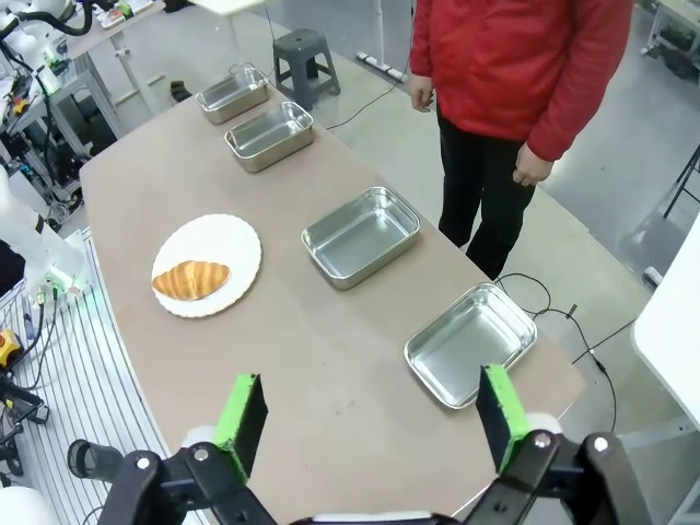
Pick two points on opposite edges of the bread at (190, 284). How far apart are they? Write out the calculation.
Actual size: about 7.0 cm
Endpoints: (190, 260), (190, 300)
Size in pixels = 300 - 260 = 40 px
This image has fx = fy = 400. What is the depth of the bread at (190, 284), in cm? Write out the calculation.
Distance from the camera = focal length * actual size / size in pixels = 400 * 7.0 / 40 = 70.0 cm
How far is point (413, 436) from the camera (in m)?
0.531
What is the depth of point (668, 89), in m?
2.289
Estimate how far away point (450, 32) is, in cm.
71.6
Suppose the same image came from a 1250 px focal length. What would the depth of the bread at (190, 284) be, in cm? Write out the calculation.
Distance from the camera = focal length * actual size / size in pixels = 1250 * 7.0 / 40 = 218.8 cm
